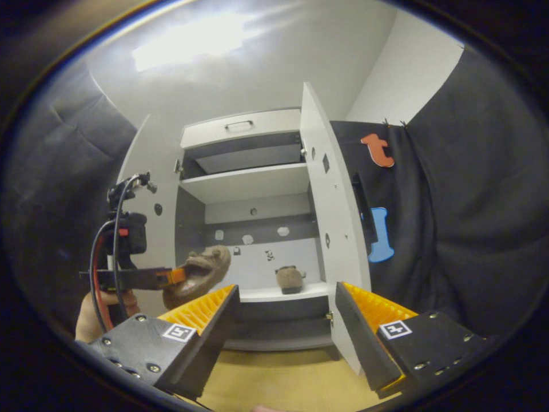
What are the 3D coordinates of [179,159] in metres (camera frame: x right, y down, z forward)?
(-0.375, -0.205, 0.628)

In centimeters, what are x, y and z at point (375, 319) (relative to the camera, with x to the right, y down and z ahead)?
(5.8, 7.6, 7.6)

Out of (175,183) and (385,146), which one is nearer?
(175,183)

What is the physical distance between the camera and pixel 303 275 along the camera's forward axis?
0.719 m

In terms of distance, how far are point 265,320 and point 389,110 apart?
6.171ft

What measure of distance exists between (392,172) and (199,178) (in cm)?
99.6

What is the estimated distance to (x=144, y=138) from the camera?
0.401 m

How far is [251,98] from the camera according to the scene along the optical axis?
166.1 centimetres

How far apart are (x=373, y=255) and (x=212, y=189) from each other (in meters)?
0.822

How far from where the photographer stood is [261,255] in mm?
773

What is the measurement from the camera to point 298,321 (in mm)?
598

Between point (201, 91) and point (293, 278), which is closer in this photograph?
point (293, 278)

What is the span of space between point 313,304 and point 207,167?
0.858 meters

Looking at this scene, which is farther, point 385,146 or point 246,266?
point 385,146

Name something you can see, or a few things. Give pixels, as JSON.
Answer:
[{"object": "pale wooden floor", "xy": [285, 383]}]

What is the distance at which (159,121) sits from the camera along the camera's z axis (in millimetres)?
471

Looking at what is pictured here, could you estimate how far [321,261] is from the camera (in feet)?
2.209

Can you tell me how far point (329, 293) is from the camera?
41.7 centimetres
